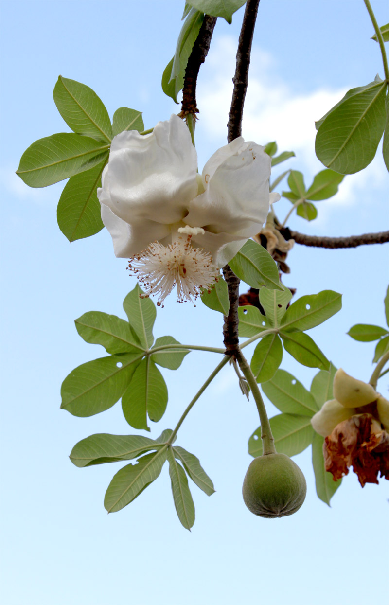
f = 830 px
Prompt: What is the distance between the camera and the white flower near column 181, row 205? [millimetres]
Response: About 691 millimetres from the camera.

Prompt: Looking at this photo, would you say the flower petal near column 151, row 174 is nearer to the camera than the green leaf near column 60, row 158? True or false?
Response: True

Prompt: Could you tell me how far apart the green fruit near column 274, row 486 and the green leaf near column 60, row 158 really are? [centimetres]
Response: About 37.5 centimetres, straight-line.

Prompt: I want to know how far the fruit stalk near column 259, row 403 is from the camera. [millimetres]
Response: About 866 millimetres from the camera.

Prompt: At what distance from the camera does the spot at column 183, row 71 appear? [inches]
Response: It's about 29.2 inches away.

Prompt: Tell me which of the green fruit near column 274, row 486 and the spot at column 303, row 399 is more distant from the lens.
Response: The spot at column 303, row 399 is deeper.

